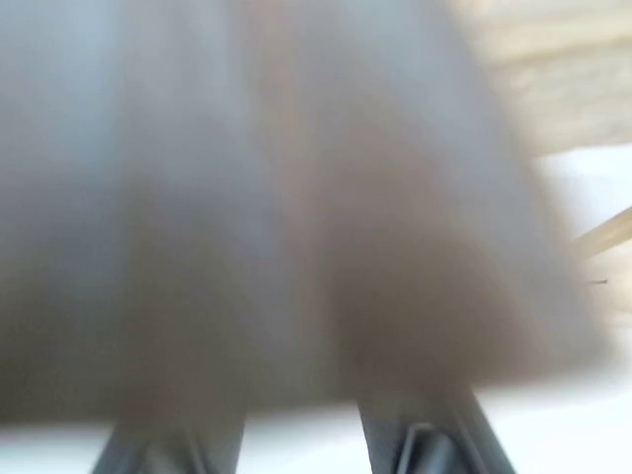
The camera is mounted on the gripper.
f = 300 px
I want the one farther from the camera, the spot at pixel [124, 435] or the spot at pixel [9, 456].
the spot at pixel [9, 456]
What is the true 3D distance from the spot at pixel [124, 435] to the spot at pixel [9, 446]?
13.5cm
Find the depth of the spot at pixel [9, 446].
13.5cm
